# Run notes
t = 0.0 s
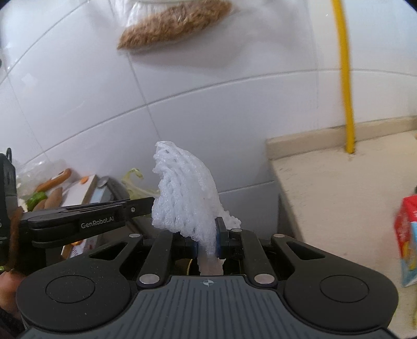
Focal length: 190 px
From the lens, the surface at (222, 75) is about 29.5 cm away.
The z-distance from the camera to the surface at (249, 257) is 6.9 cm.
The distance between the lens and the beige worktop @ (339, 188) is 27.6 cm.
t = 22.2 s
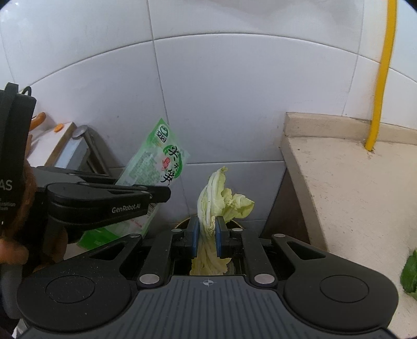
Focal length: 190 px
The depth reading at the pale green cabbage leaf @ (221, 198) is 15.3 cm.
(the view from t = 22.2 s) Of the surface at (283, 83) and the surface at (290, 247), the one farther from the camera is the surface at (283, 83).
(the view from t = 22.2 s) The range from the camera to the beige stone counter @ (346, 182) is 23.8 cm.
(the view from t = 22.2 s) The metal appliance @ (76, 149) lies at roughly 27.0 cm from the camera.
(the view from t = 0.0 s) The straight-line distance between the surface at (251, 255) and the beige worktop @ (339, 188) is 29.1 cm.
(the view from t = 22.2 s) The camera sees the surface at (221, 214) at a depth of 14.7 cm.
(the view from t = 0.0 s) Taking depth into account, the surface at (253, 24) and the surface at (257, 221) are 47.3 cm apart.
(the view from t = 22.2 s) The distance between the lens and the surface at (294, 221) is 33.6 cm.
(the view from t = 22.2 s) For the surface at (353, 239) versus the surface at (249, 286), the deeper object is the surface at (353, 239).
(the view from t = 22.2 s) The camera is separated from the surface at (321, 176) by 25.0 cm.
